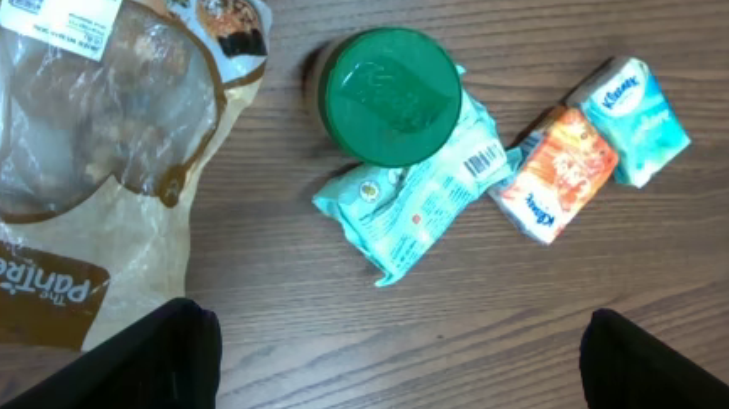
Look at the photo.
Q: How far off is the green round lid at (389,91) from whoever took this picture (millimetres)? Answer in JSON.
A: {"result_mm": 250}
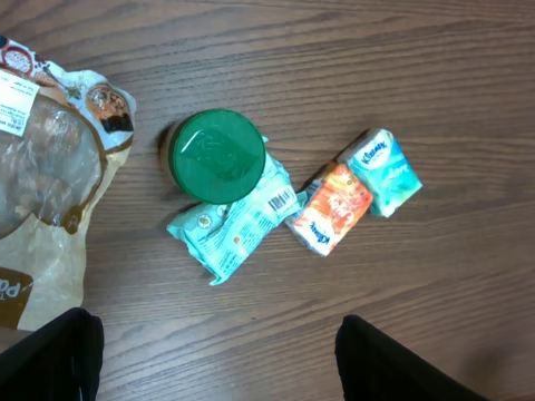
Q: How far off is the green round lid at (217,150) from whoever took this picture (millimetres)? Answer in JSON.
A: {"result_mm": 245}
